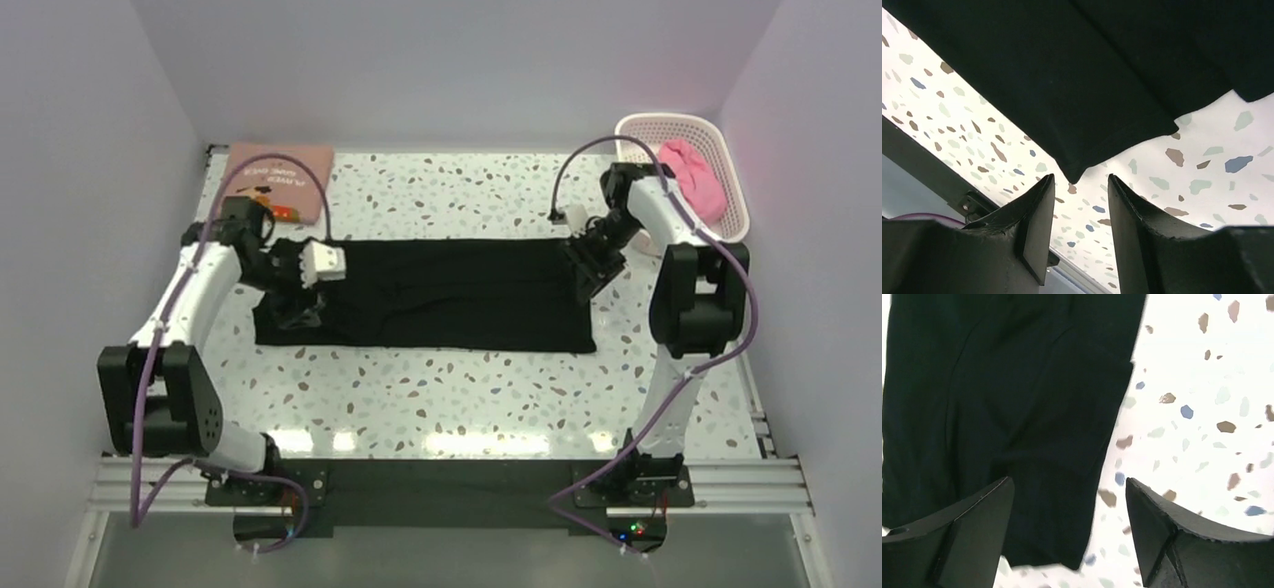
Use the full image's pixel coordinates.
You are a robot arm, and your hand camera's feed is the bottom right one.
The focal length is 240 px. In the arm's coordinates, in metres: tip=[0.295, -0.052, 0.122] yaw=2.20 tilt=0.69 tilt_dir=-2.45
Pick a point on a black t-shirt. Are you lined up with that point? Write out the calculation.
Black t-shirt: at (1004, 392)
Going straight down, the gripper lands at: (1078, 450)
Offset right in the picture ≈ -0.075 m
Offset up in the picture ≈ 0.061 m
Picture right, in the arm's axes = (cos(yaw), sin(yaw)) = (cos(2.20), sin(2.20)) = (-0.589, 0.808)
Picture up, in the arm's axes = (-sin(yaw), cos(yaw)) = (-0.808, -0.589)
Move = offset right * picture right + offset up * picture up = -0.075 * (-0.589, 0.808) + 0.061 * (-0.808, -0.589) = (-0.005, -0.097) m
New position = tip + move = (0.295, -0.052) + (-0.005, -0.097) = (0.290, -0.149) m
Distance to move = sqrt((-0.005)^2 + (-0.097)^2) = 0.097 m
Lined up (within 0.02 m)? 0.097 >= 0.02, so no
